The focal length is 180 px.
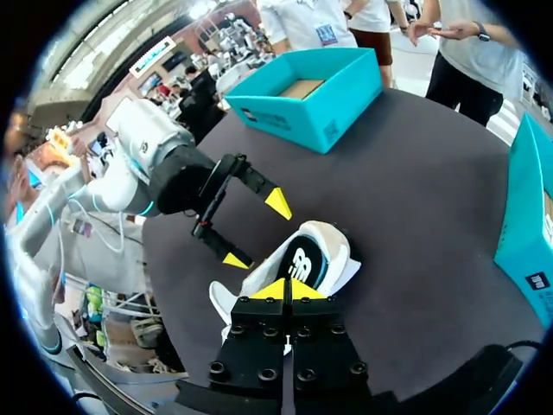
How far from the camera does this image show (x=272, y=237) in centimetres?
34.7

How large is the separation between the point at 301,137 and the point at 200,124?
4.736 ft

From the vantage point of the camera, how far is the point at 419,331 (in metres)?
0.17

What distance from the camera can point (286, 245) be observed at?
0.756 ft

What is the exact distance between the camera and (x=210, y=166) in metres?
0.21

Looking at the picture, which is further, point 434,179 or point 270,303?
point 434,179

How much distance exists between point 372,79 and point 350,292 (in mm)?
486

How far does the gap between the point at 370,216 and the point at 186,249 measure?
0.47 m

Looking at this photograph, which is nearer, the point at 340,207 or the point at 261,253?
the point at 340,207

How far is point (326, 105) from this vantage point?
0.29 m

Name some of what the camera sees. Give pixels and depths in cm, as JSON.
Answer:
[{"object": "open teal shoebox", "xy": [346, 95], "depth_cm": 31.1}]

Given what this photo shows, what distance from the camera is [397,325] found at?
19.6cm

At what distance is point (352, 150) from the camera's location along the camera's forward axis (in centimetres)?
35.1

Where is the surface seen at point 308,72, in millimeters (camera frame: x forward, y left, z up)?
(506, -72, 502)

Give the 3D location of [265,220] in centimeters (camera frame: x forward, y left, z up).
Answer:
(37.0, 4.7, -1.7)

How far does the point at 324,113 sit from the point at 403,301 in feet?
1.15

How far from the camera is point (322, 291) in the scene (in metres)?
0.19

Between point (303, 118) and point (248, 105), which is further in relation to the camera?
point (248, 105)
